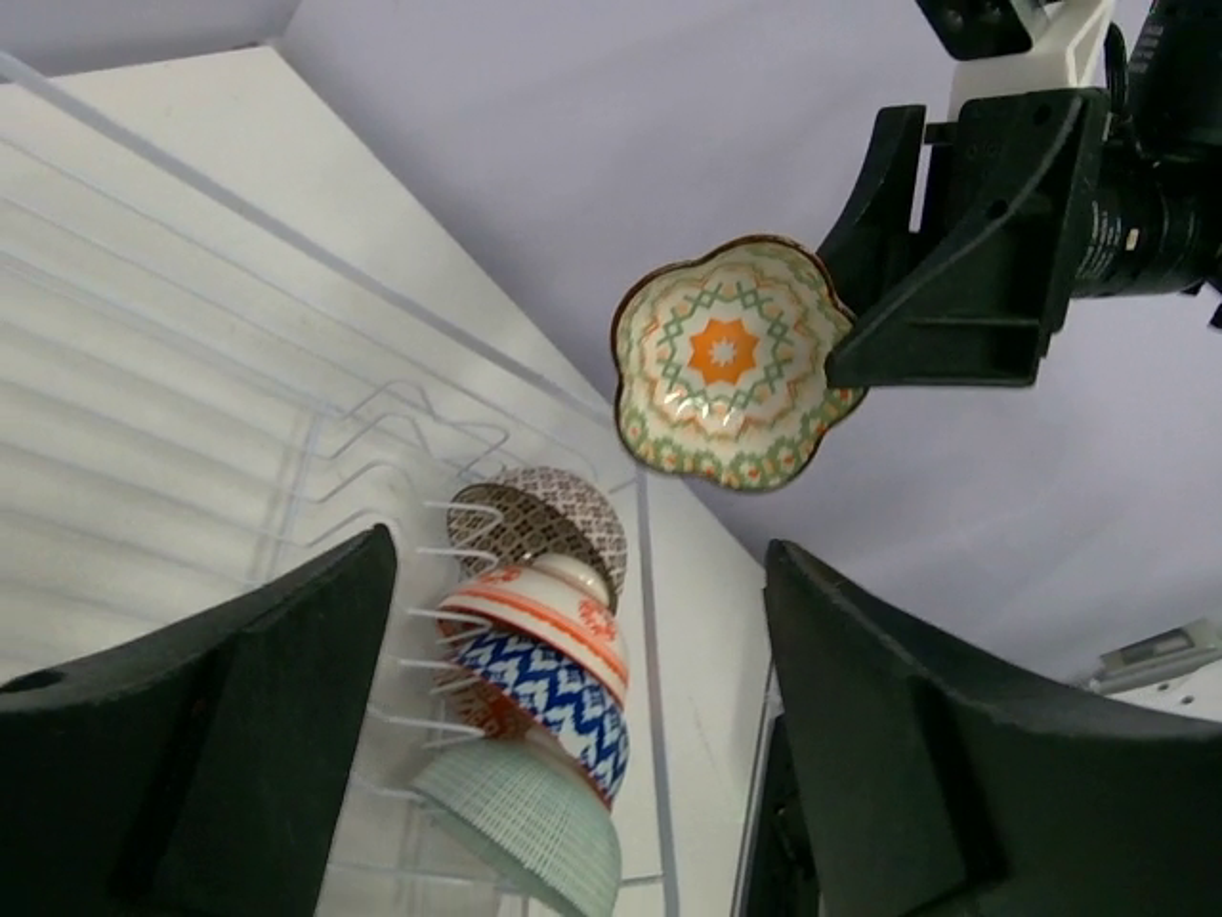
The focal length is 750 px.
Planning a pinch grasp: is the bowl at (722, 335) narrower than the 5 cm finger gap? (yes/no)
no
